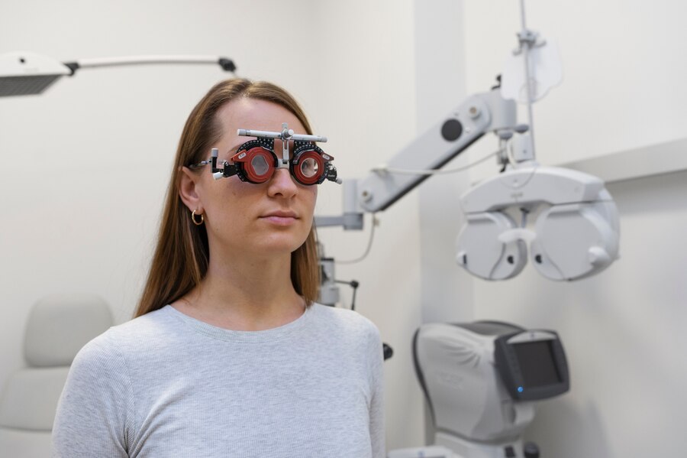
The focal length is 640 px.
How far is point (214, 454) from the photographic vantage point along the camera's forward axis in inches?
29.7

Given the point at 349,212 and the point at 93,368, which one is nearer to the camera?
the point at 93,368

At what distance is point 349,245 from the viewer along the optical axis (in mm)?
2945

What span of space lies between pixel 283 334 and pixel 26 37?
2.36 metres

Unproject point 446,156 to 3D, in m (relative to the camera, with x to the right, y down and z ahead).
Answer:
(0.31, -0.22, 1.95)

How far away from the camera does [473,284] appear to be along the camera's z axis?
2430mm

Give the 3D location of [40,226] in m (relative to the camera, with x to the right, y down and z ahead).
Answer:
(-1.25, -0.01, 2.63)

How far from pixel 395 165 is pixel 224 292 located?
4.15 feet

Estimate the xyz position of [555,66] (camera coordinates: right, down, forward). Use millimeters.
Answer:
(535, -411, 1617)

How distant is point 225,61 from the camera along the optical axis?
7.63 feet

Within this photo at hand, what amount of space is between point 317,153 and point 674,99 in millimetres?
1222

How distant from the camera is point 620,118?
1.82m

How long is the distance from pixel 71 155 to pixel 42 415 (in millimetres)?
1059

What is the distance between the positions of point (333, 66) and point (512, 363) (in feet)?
6.27

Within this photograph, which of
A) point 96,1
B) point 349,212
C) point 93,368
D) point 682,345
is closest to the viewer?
point 93,368

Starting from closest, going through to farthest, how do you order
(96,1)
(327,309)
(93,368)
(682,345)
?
(93,368)
(327,309)
(682,345)
(96,1)

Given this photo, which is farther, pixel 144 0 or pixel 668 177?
pixel 144 0

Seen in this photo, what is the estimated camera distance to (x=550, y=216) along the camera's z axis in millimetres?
1537

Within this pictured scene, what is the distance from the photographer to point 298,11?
3227mm

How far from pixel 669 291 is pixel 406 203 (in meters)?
1.07

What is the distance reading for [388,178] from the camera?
6.88 ft

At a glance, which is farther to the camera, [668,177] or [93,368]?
[668,177]

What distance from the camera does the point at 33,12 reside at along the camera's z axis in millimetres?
2670
